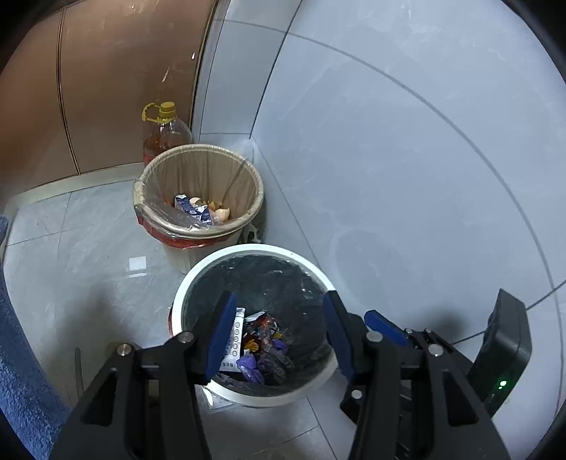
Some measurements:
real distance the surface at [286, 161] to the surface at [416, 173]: 28.2 cm.
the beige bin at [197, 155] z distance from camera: 50.4 cm.
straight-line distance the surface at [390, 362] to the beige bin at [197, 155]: 57.0 cm.
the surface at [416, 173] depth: 19.2 cm.
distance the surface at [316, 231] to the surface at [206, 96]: 39.6 cm.
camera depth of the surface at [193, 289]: 29.4 cm.
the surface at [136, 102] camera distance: 45.0 cm.
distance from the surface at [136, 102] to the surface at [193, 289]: 59.0 cm.
